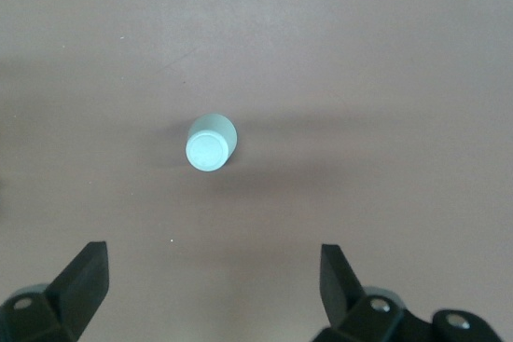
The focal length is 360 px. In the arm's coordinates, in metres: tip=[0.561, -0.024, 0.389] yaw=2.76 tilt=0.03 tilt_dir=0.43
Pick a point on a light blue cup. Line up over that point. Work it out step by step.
Light blue cup: pixel (212, 134)
Spot straight below the gripper: (238, 125)
Offset right in the picture ~ -0.031 m
Offset up in the picture ~ 0.002 m
Picture right, in the arm's axes = (cos(yaw), sin(yaw)) = (cos(2.76), sin(2.76)) = (-0.928, 0.372)
Picture up, in the arm's axes = (-sin(yaw), cos(yaw)) = (-0.372, -0.928)
Move = offset right * picture right + offset up * picture up = -0.031 * (-0.928, 0.372) + 0.002 * (-0.372, -0.928) = (0.028, -0.013) m
New position = tip + move = (0.561, -0.024) + (0.028, -0.013) = (0.589, -0.037) m
Distance to move = sqrt(0.028**2 + (-0.013)**2) = 0.031 m
Lined up to begin with (within 0.02 m)? 0.031 >= 0.02, so no
